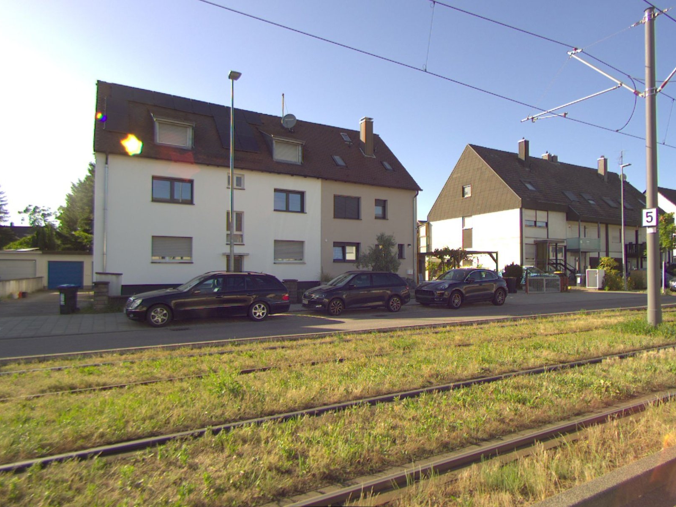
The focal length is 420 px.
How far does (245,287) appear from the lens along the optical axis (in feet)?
41.8

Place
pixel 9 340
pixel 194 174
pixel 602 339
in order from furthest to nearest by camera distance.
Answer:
pixel 194 174
pixel 9 340
pixel 602 339

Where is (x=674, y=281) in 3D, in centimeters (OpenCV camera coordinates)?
(2271, 180, 2778)

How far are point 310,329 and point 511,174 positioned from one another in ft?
104

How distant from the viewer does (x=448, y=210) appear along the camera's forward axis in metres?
40.4

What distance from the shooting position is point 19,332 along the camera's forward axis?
10.0 m

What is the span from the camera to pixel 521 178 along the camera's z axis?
3634cm

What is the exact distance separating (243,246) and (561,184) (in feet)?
104

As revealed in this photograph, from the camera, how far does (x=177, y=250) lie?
21140 mm

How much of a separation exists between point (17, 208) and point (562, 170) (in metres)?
76.4

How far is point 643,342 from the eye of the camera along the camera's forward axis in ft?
25.7

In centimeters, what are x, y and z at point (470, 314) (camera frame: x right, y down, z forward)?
(424, 186, 1320)

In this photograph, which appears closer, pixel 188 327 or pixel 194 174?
pixel 188 327

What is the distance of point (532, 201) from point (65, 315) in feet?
108

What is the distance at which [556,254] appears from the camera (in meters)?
35.9

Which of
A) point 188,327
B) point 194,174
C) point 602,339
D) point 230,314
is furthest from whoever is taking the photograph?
point 194,174

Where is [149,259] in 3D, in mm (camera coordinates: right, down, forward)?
(-9108, 289, 20246)

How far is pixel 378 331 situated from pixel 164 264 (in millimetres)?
14745

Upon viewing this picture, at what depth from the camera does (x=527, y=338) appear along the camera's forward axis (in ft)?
26.4

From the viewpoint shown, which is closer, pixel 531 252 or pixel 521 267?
pixel 521 267

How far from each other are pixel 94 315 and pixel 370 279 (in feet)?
29.6

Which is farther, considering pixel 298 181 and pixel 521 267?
pixel 521 267

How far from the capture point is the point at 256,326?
424 inches
